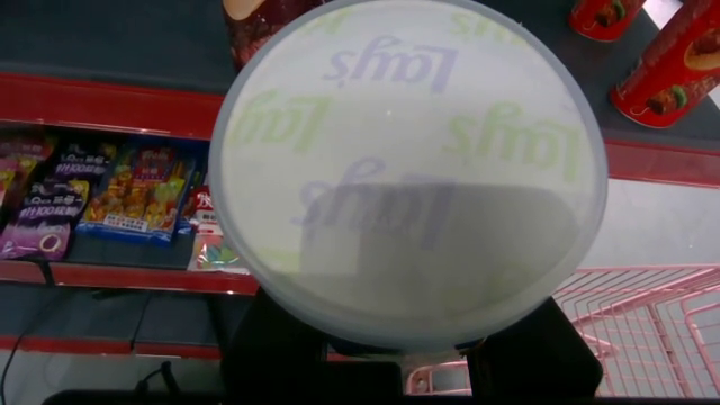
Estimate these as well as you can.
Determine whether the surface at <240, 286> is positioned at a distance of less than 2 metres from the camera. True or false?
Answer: true
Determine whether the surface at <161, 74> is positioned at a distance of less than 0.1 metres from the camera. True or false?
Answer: false
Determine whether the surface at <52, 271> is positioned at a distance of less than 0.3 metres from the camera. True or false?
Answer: false
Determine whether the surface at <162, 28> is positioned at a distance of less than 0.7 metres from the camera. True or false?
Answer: true
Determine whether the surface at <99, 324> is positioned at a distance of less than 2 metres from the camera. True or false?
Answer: true
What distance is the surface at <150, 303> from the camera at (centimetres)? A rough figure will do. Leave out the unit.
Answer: 101
